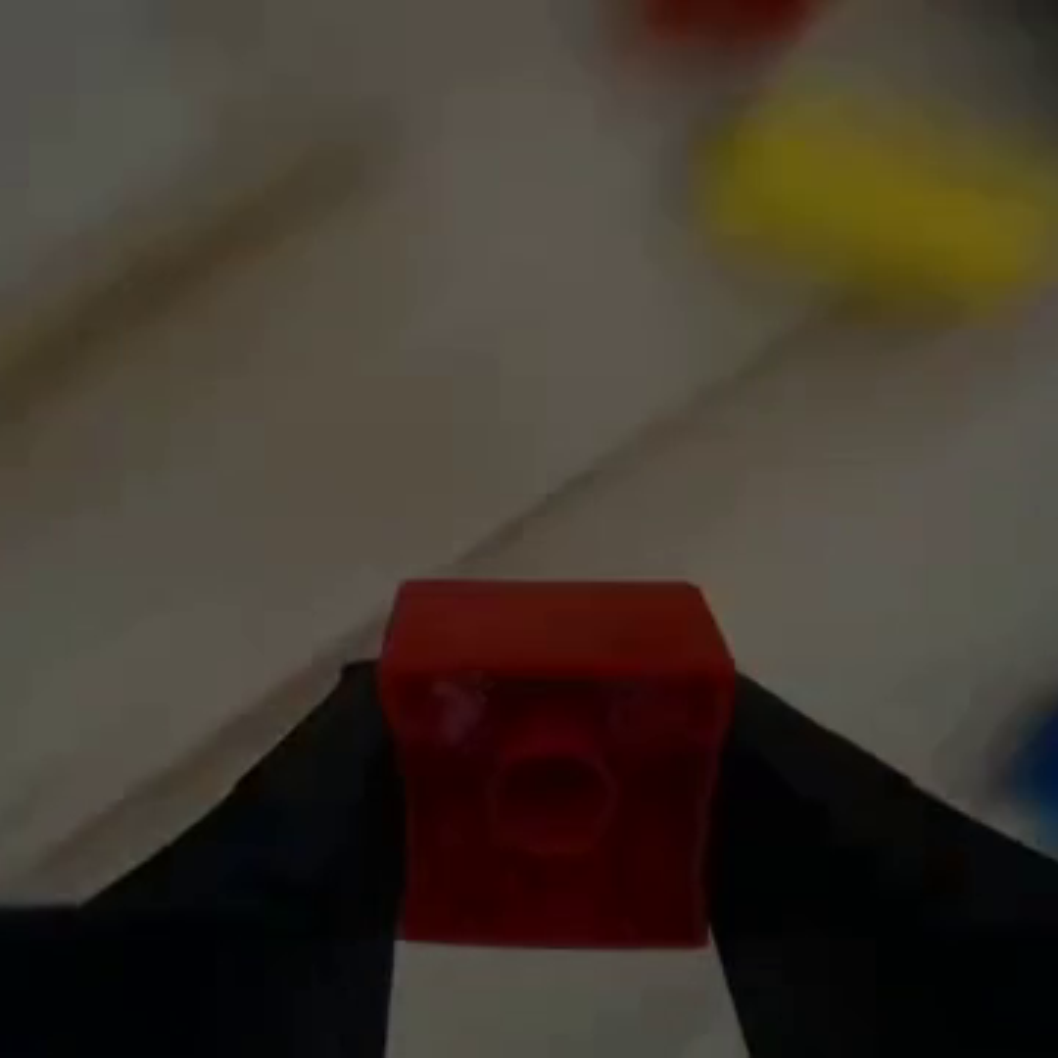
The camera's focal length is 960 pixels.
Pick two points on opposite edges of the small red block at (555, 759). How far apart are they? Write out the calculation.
Physical span: about 3.6 cm
Edge pixels: (553, 948), (558, 583)
Span in the image = sqrt((558 - 553)^2 + (948 - 583)^2) = 365 px
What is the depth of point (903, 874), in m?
0.06
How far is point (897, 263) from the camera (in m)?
0.20
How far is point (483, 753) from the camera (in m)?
0.09
